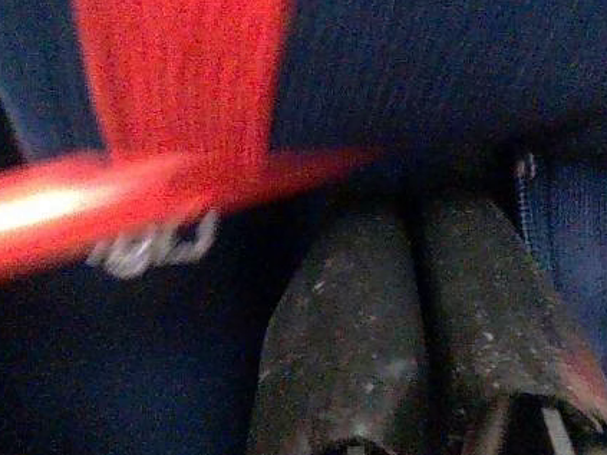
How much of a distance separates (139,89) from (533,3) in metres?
0.044

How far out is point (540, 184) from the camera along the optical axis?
8.2 cm

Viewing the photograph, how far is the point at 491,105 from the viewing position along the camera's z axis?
0.065 metres

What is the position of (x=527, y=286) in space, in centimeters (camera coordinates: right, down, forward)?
(2.4, 0.6, 6.0)

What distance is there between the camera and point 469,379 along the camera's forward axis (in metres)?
0.054

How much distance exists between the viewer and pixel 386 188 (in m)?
0.077

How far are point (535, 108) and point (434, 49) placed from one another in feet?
0.054

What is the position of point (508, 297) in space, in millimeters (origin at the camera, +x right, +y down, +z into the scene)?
(21, 7, 59)

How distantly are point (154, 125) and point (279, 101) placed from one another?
1.5 centimetres

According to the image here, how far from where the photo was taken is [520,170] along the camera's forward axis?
8.1 cm

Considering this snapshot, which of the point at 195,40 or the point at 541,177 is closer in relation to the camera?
the point at 195,40

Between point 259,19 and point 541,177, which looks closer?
point 259,19

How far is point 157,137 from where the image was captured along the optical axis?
6.7cm

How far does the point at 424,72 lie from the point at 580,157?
1.35 inches

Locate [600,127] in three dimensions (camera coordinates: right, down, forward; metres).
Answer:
(0.040, -0.014, 0.076)

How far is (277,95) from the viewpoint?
63 millimetres

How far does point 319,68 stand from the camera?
62 millimetres

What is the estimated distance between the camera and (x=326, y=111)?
64 mm

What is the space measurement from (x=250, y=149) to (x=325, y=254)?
1.5 centimetres

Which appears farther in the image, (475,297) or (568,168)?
(568,168)
